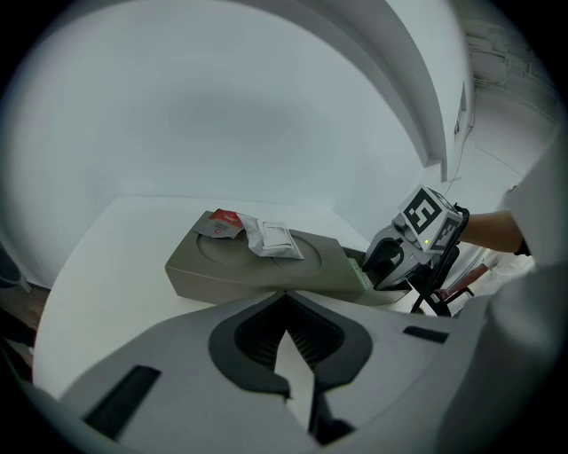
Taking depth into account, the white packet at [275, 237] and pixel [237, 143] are 29.8 cm apart.
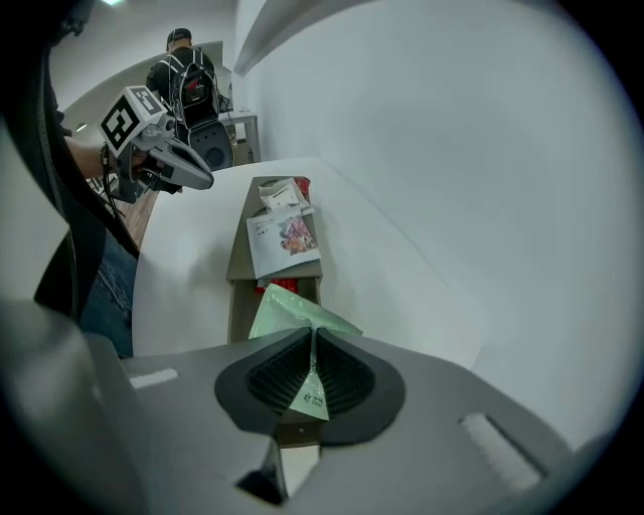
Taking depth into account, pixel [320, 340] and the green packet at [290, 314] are 3.4 cm apart.
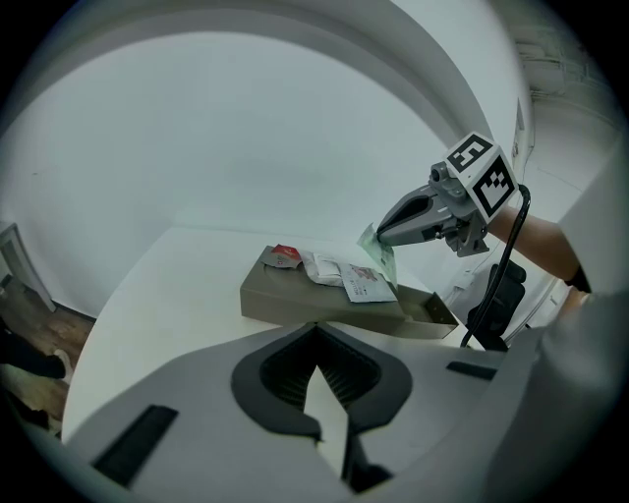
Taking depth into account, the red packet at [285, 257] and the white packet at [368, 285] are 14.7 cm apart.
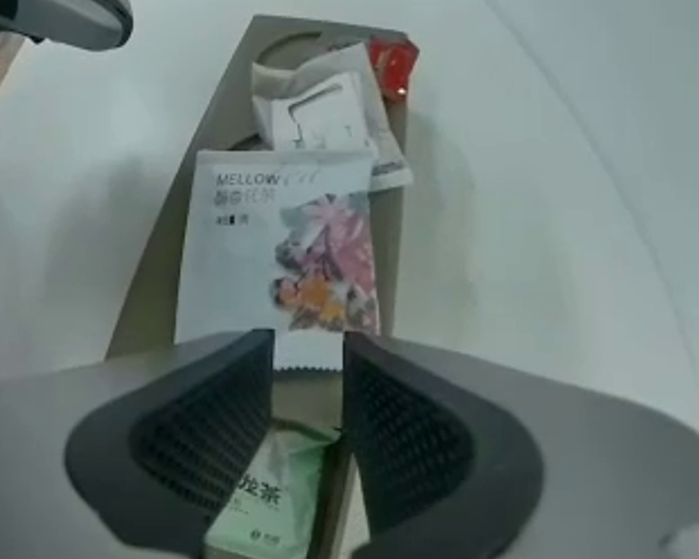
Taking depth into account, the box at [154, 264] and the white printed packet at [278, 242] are 6.1 cm apart.
